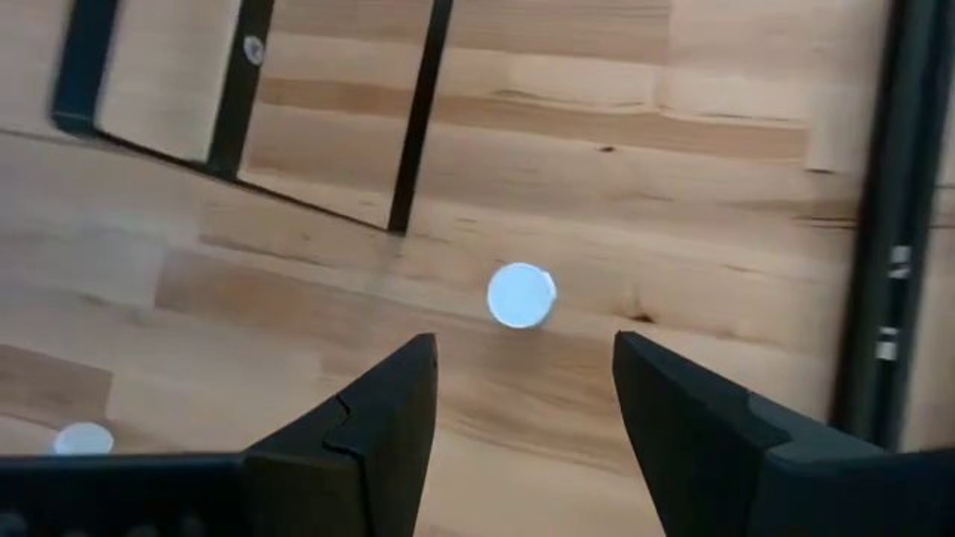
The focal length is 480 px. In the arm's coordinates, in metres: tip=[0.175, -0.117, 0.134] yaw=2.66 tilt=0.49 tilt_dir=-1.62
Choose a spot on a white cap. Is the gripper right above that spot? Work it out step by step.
White cap: pixel (523, 290)
Spot straight below the gripper: (570, 327)
Error right in the image ≈ -0.016 m
Error up in the image ≈ 0.018 m
Image right, in the arm's axes = (cos(yaw), sin(yaw)) = (cos(2.66), sin(2.66)) = (-0.886, 0.463)
Image up, in the arm's axes = (-sin(yaw), cos(yaw)) = (-0.463, -0.886)
Move = error right × image right + error up × image up = -0.016 × (-0.886, 0.463) + 0.018 × (-0.463, -0.886) = (0.006, -0.023) m
Goal = tip + move = (0.175, -0.117) + (0.006, -0.023) = (0.181, -0.140) m
Distance to move = √(0.006² + (-0.023)²) = 0.024 m
Lined up (within 0.02 m)? 0.024 ≥ 0.02, so no
